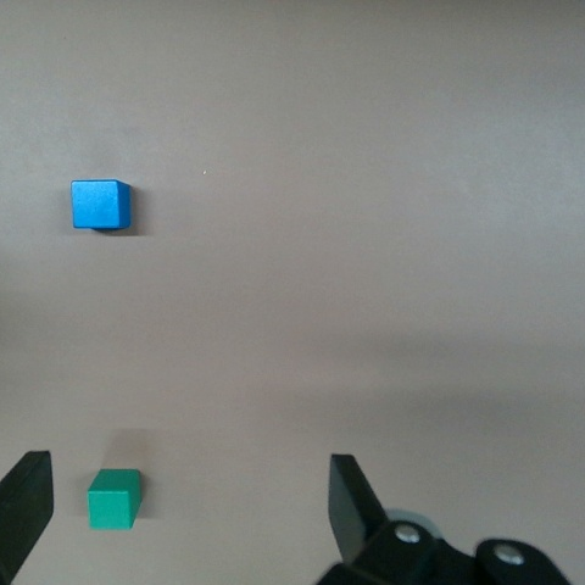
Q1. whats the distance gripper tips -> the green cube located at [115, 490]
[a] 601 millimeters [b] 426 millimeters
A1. b

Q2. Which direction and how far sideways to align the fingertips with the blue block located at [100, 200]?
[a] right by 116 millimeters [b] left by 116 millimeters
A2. b

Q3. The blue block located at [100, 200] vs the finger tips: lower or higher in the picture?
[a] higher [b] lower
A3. a

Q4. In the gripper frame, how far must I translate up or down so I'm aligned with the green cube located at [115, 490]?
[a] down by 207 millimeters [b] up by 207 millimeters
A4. a

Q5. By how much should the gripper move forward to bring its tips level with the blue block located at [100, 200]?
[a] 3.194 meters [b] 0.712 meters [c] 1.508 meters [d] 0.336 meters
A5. d

